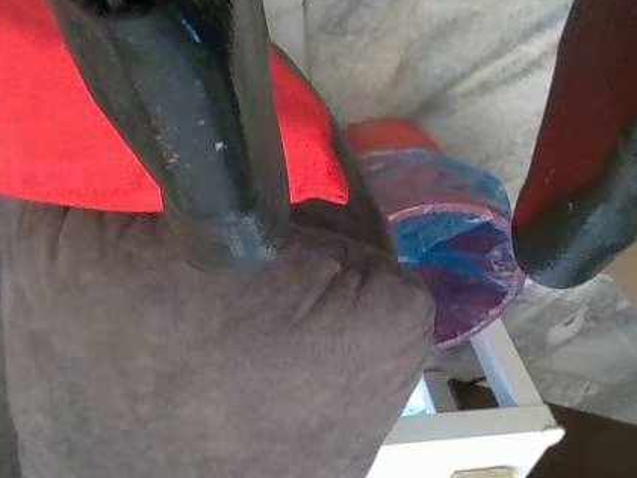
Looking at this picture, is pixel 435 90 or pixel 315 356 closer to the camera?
pixel 315 356

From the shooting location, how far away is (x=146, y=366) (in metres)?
0.342

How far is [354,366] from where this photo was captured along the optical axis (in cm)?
33.7

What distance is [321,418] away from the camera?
1.164ft

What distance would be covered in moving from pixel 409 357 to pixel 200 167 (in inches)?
11.82

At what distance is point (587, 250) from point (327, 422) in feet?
0.973

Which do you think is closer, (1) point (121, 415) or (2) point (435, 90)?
(1) point (121, 415)

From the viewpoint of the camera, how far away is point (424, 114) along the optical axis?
87.1cm

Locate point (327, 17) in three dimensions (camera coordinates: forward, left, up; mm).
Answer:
(790, -12, 281)

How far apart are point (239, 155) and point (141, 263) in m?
0.268

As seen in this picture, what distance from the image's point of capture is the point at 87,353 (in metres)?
0.348

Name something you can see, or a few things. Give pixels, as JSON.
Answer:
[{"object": "pillow", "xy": [3, 65]}]

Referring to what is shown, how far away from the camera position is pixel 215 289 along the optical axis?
32.5 cm

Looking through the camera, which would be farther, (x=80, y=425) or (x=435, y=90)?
(x=435, y=90)

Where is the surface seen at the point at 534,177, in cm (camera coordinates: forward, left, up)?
(9.6, -3.4, 1.0)

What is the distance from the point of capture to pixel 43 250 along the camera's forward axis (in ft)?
1.099

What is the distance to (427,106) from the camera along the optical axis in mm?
866

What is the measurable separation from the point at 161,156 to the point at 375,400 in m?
0.313
